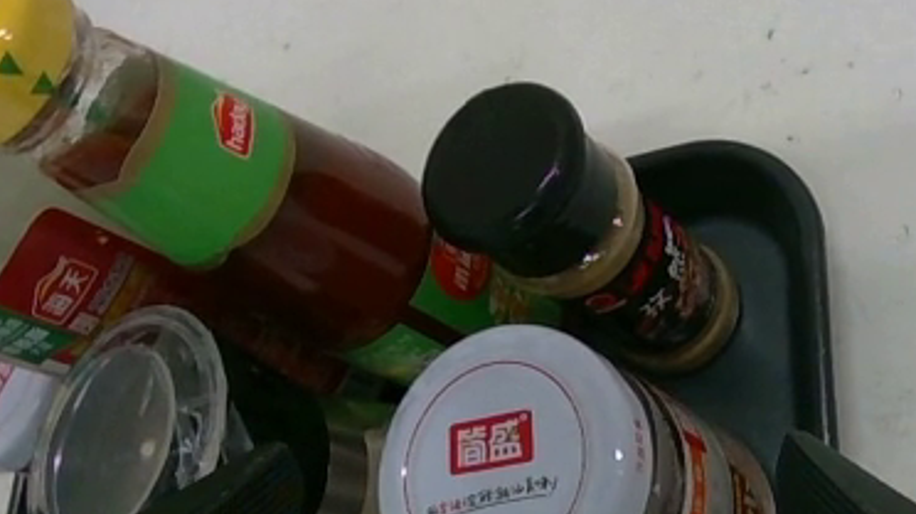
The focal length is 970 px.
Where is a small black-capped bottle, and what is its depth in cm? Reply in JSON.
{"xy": [523, 190], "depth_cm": 20.7}
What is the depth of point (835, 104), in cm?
29.6
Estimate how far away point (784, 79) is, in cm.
30.8
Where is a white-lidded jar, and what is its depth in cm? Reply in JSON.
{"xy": [550, 490], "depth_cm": 19.1}
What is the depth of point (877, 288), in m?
0.271
